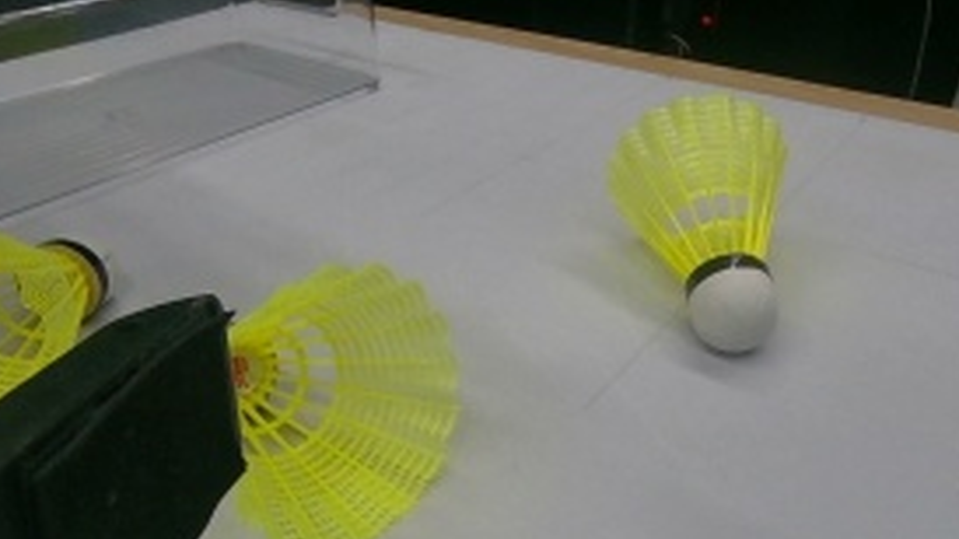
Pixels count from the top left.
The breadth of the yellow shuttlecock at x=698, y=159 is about 5.1cm.
